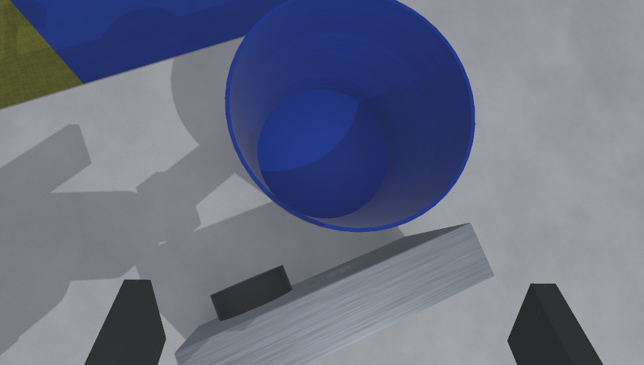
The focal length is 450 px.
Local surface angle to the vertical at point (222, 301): 44°
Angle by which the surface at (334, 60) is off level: 80°
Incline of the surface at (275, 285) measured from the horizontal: 36°
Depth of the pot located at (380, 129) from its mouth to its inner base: 9.5 cm
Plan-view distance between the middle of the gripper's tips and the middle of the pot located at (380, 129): 9.5 cm
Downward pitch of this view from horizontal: 76°
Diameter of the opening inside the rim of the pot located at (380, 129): 12.3 cm
